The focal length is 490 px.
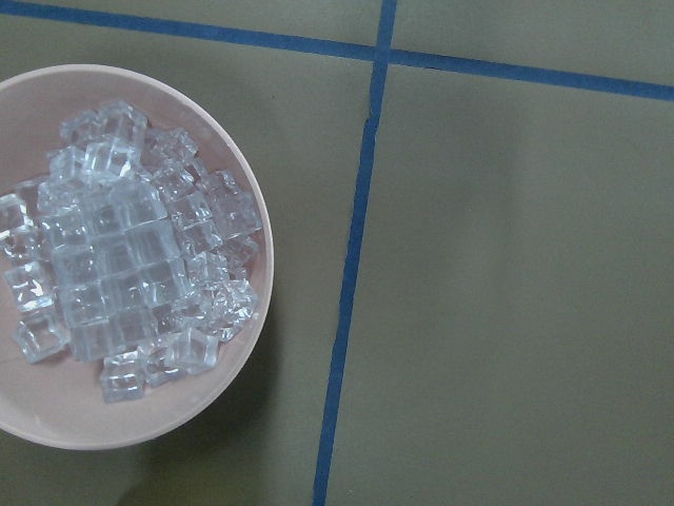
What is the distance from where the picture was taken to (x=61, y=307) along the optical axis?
0.988 feet

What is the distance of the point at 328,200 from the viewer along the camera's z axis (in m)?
0.346

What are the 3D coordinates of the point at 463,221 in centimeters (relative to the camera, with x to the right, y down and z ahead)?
(8.9, -2.1, 34.5)

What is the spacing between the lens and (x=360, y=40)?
341 millimetres

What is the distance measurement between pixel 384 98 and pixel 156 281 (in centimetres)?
19.6

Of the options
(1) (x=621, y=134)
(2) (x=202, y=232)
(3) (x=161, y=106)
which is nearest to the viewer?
(3) (x=161, y=106)

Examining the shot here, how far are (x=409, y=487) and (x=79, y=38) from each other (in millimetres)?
400

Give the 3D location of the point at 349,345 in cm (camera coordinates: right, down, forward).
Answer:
(0.8, 6.7, 35.0)

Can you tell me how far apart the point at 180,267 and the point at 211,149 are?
7.4 cm

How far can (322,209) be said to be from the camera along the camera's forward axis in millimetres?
346

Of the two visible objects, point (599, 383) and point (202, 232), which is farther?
point (599, 383)

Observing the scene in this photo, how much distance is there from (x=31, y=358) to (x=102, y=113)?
0.159 meters

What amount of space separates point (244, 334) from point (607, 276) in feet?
0.832

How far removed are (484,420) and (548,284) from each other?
10.7 cm

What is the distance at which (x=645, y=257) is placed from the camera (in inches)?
13.50

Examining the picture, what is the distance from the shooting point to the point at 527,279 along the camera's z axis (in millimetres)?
345

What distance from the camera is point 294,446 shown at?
0.353m

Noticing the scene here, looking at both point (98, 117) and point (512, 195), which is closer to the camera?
point (98, 117)

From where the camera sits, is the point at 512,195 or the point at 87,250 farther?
the point at 512,195

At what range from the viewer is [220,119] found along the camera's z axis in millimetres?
345

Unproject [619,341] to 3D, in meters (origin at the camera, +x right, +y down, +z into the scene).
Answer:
(0.200, 0.064, 0.346)

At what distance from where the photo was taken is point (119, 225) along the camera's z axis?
290mm

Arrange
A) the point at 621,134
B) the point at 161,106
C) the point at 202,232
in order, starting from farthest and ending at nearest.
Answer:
the point at 621,134 > the point at 202,232 > the point at 161,106
